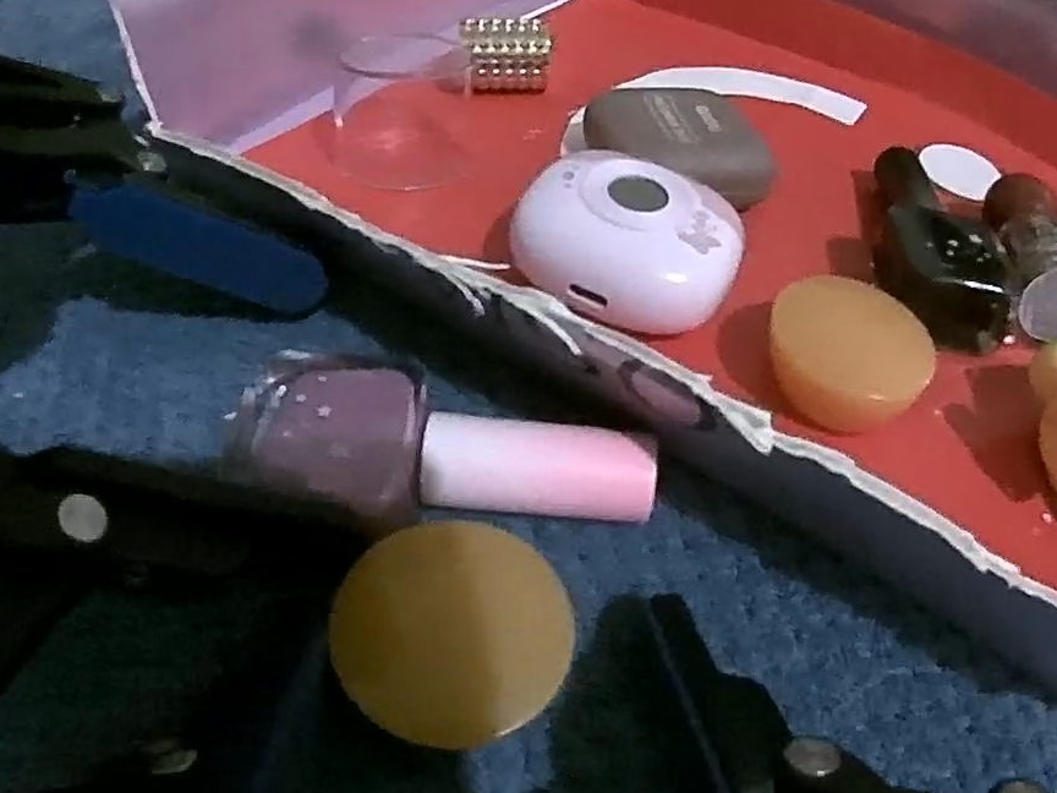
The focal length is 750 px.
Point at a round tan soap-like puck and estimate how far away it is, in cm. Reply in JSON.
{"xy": [447, 621], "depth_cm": 11.1}
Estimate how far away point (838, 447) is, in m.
0.145
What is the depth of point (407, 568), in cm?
11.6
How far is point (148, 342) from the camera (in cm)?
17.4
